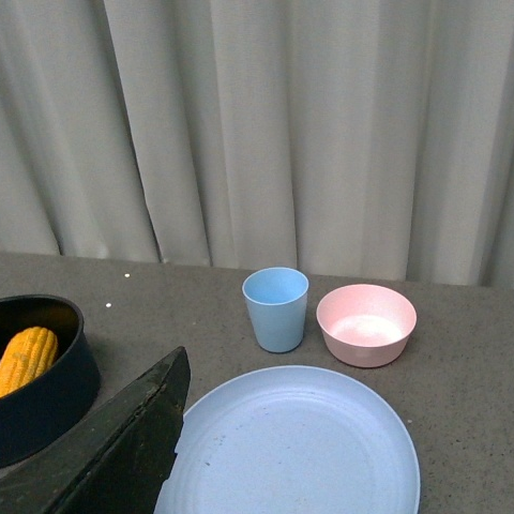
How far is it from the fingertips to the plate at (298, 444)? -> 33.4 cm
